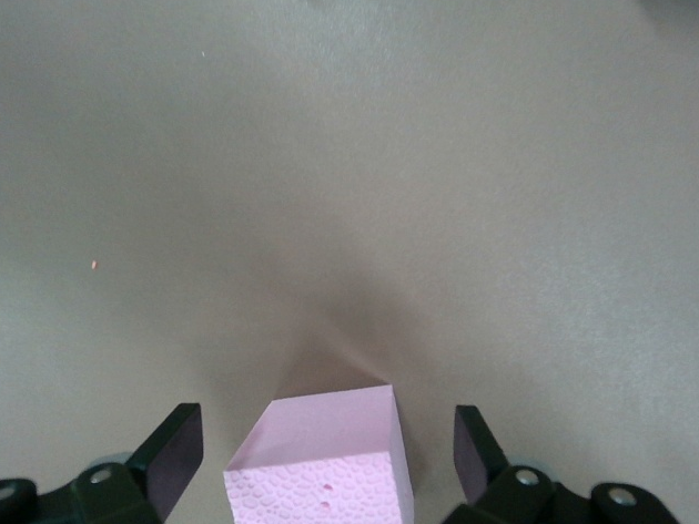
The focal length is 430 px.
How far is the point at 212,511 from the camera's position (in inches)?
8.70

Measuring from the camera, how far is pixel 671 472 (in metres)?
0.190

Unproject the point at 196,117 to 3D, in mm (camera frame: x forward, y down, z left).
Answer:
(201, -67, 71)

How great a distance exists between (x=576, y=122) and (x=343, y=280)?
0.122 m

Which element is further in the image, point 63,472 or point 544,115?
point 63,472

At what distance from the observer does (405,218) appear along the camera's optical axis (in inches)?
7.64

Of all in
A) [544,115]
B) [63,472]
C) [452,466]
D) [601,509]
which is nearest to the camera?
[601,509]

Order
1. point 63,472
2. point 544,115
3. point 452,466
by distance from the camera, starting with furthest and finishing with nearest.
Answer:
point 63,472 → point 452,466 → point 544,115

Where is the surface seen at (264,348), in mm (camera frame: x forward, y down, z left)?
(209, 42, 41)

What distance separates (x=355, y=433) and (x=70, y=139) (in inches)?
7.58

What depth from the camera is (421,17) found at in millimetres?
184

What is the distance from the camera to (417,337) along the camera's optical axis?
0.199 metres

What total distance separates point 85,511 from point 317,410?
4.10 inches

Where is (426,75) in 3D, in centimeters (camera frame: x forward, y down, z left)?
(18.7, -8.1, -3.3)

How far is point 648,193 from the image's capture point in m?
0.180

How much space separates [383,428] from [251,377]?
7.9 cm

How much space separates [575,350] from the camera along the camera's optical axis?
19.0 cm

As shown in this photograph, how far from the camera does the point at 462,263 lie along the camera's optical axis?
7.59 inches

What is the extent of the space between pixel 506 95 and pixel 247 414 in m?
0.191

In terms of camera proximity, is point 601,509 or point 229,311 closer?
point 601,509

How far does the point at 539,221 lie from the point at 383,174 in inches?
2.82

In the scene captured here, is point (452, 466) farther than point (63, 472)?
No

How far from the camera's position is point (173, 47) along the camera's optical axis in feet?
0.654
